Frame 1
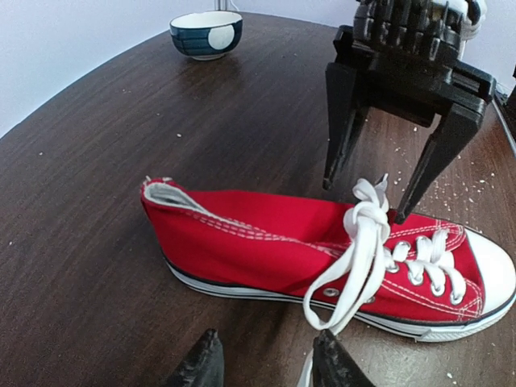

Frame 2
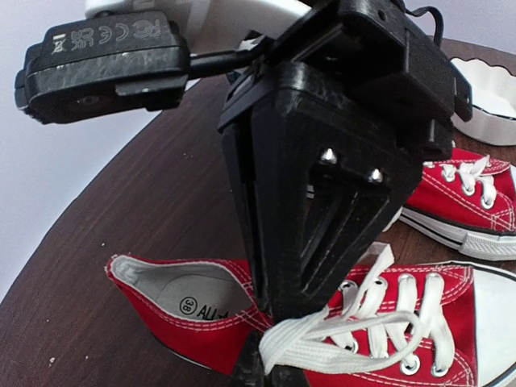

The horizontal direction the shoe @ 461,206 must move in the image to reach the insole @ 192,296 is left.
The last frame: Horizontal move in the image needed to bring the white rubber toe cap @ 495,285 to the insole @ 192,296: left.
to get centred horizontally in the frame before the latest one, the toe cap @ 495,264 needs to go left.
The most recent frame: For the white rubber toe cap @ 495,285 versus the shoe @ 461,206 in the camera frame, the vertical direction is down.
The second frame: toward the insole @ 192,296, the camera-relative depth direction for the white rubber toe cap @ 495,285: farther
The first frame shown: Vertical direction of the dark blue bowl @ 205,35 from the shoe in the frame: up
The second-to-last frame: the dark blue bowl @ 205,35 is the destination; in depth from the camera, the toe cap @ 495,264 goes farther
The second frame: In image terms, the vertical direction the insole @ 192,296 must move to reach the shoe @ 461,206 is up.
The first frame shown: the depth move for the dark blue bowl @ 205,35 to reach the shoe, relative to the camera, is closer
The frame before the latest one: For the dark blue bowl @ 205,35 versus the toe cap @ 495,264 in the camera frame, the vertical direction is up.
